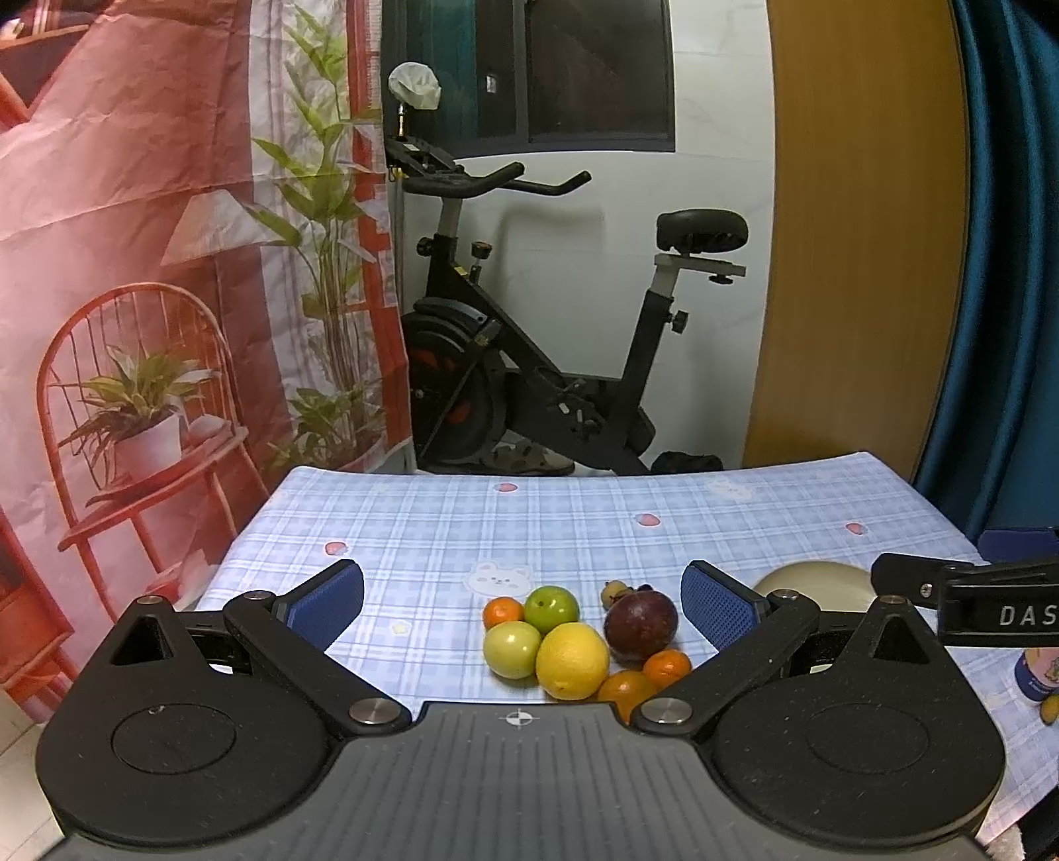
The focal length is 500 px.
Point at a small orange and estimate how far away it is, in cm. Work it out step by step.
Location: (504, 613)
Endpoints: (482, 616), (521, 606)
Size in the image = √((521 − 482)² + (616 − 606)²) = 40 px
Real size ≈ 3.4 cm
Distance from the camera = focal length × real size ÷ size in the image = 500 × 3.4 ÷ 40 = 42.5 cm
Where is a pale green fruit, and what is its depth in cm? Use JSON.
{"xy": [511, 650], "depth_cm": 34.9}
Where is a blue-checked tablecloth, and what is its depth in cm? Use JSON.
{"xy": [596, 524], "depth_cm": 54.7}
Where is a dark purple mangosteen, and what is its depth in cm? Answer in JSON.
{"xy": [641, 626], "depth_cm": 35.4}
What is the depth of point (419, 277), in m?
1.43
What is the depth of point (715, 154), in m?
1.07
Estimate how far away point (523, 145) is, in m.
1.36
